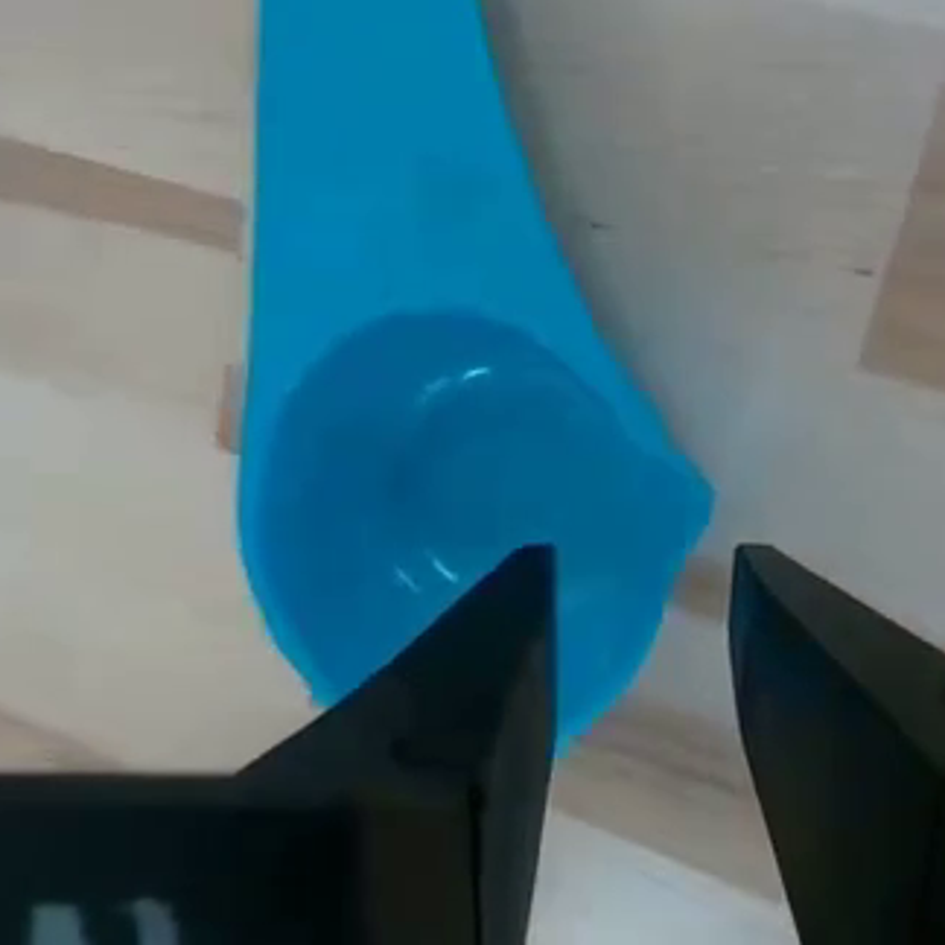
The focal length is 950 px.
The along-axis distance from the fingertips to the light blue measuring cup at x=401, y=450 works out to 3.4 centimeters.
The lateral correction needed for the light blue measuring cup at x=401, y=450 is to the left.
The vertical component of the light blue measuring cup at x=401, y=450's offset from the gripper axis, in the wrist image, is 0.4 centimeters up.
